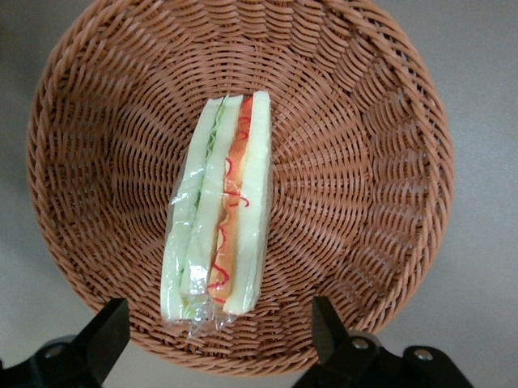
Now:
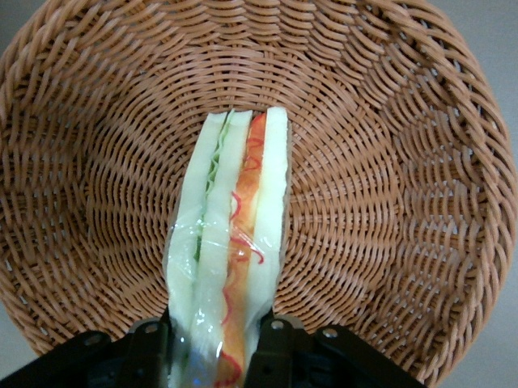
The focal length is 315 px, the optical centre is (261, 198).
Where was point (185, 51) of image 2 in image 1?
[191, 47]
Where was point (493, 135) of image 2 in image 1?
[433, 111]
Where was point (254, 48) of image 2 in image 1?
[247, 44]
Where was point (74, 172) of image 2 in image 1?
[102, 149]
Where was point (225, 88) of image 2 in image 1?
[223, 77]
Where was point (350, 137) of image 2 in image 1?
[326, 115]
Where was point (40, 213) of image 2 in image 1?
[76, 182]
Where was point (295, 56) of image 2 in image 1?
[280, 50]
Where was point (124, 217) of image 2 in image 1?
[142, 186]
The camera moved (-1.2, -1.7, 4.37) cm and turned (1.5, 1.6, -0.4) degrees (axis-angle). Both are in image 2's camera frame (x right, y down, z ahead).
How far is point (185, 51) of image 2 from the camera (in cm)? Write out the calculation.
Match in image 1: (191, 47)
Lens distortion: small
Without the rotation = (191, 47) rotated by (-1.5, -1.6, 0.4) degrees = (184, 56)
Shift in y = 56 - 51 = 5 px, too small to triangulate
Depth: about 19.1 cm
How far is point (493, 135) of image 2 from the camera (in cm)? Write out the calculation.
Match in image 1: (433, 111)
Lens distortion: small
Without the rotation = (433, 111) rotated by (-1.5, -1.6, 0.4) degrees = (421, 122)
Shift in x = 421 - 493 = -72 px
Pixels from centre = 421 - 261 = 160 px
Depth = (focal length * move right - pixels from centre * move ahead) / shift = (315 * (-1.2) - 160 * 4.37) / (-72) = (-378 - 699.2) / (-72) = -1077.2 / (-72) = 15.0 cm
